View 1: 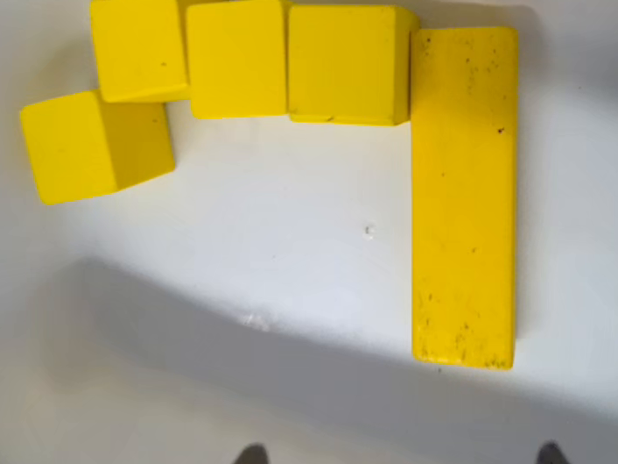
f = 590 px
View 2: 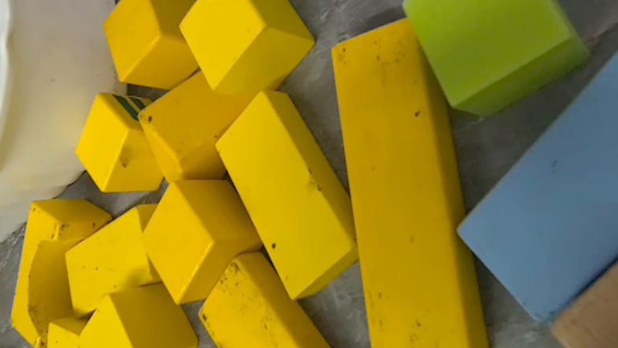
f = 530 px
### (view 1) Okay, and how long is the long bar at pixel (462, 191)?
close to 9.0 centimetres

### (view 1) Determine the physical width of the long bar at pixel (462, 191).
Close to 2.9 centimetres.

